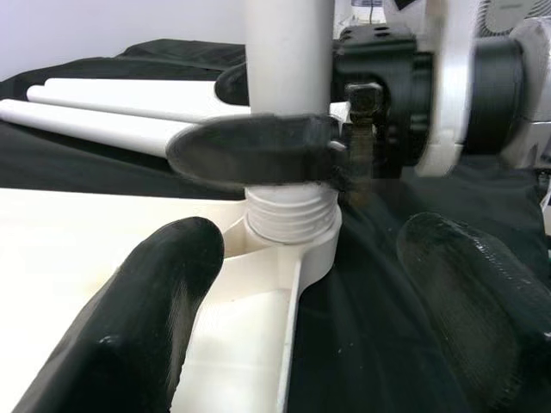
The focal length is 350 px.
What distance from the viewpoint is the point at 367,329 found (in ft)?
0.522

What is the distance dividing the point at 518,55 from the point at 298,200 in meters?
0.097

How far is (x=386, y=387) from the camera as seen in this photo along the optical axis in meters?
0.138

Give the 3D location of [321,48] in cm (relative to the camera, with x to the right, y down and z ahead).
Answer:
(1.5, -5.8, 13.1)

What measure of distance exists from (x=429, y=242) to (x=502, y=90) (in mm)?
75

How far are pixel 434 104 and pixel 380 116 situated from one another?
0.019 meters

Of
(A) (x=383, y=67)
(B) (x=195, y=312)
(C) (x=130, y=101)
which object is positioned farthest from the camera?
(C) (x=130, y=101)

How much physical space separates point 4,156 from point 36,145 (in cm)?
2.6

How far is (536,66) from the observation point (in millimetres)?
120

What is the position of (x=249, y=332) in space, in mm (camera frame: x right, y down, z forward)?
(-14, 60, 164)

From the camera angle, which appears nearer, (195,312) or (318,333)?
(195,312)

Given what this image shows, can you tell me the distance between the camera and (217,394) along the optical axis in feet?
0.462

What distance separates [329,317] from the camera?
0.542 feet

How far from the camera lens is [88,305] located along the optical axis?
0.061 meters

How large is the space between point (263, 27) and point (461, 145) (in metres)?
0.088

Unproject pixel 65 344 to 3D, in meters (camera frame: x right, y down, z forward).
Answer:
(-0.034, 0.022, 0.055)

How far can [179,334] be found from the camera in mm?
69

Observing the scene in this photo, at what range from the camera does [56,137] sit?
1.142ft

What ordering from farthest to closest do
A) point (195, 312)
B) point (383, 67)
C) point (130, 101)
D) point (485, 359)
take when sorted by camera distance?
point (130, 101) → point (383, 67) → point (195, 312) → point (485, 359)

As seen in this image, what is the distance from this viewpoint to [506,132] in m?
0.132

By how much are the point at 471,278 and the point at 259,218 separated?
11.6 centimetres

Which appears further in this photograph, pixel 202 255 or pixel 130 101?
pixel 130 101

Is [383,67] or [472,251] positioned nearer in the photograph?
[472,251]
